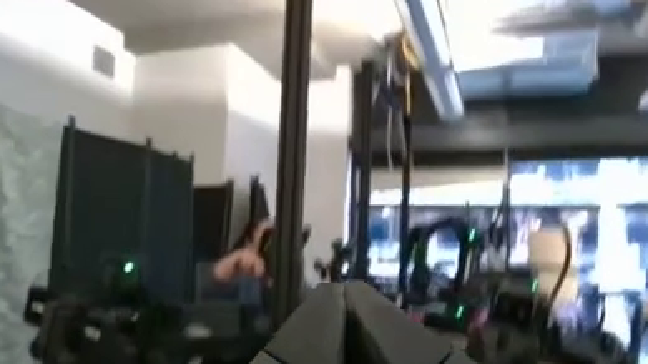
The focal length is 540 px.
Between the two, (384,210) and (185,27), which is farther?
(384,210)

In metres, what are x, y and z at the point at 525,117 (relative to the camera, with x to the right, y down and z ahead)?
(1.667, -0.529, 4.585)

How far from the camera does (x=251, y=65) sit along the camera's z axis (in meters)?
4.462

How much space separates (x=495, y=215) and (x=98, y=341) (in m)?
3.998

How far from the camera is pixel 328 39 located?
4337 millimetres

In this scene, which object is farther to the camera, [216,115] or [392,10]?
[216,115]

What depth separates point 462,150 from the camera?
15.192ft

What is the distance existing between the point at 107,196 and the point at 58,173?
0.329 metres

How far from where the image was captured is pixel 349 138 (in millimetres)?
4482

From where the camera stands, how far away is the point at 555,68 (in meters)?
4.318

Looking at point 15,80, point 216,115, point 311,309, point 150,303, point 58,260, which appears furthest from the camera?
point 216,115

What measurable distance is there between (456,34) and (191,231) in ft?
7.914

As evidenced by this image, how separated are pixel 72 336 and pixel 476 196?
4.031 meters

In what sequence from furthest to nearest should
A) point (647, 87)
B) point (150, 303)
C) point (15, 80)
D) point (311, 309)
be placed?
point (647, 87) → point (15, 80) → point (150, 303) → point (311, 309)

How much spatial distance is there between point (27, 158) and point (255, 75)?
87.25 inches

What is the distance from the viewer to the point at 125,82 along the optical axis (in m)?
4.266

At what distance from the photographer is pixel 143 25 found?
417.0 centimetres

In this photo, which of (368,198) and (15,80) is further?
(368,198)

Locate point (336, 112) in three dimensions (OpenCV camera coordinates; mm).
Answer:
(97, -568, 4524)

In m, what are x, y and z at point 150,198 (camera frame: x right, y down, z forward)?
(-1.102, 0.107, 3.378)

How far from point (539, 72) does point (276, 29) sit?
207.8 cm

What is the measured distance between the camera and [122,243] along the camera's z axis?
3.143m

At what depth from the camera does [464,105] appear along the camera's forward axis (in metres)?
4.720
